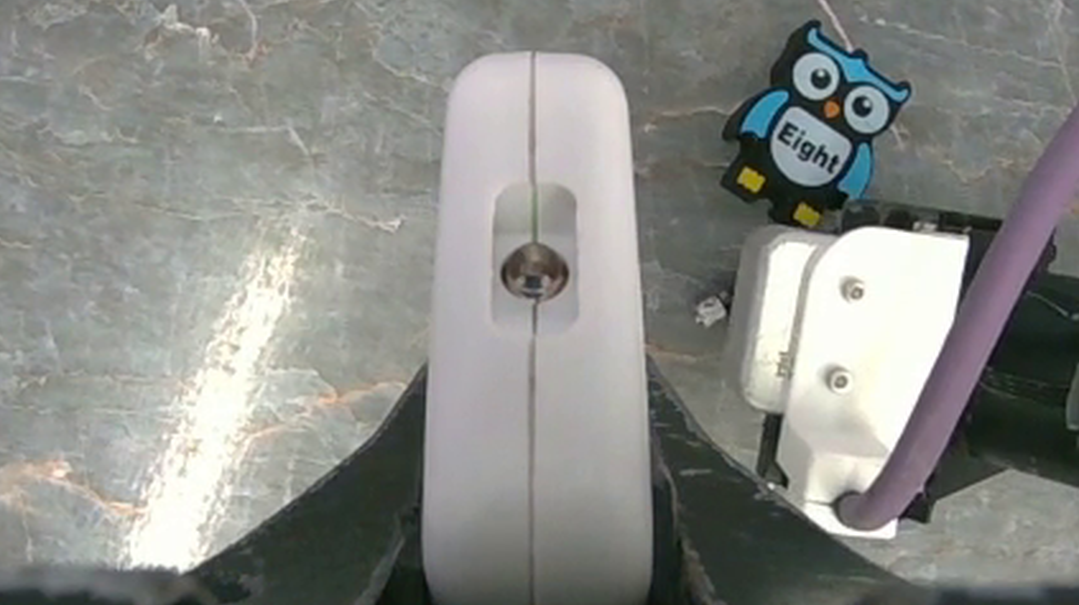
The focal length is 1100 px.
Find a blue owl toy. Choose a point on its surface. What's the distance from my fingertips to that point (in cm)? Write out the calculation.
Where the fingertips would meet: pixel (543, 381), depth ~ 14.9 cm
Blue owl toy: pixel (809, 126), depth ~ 40.8 cm
Ahead = object depth - fingertip depth = 40.8 - 14.9 = 25.9 cm
Right of the fingertips ~ 9.5 cm
Down from the fingertips ~ -6.0 cm
Straight-line distance = sqrt(ahead**2 + right**2 + down**2) = sqrt(25.9**2 + 9.5**2 + (-6.0)**2) = 28.2 cm
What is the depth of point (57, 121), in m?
0.39
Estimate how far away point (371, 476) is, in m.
0.11
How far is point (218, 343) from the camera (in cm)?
39.2
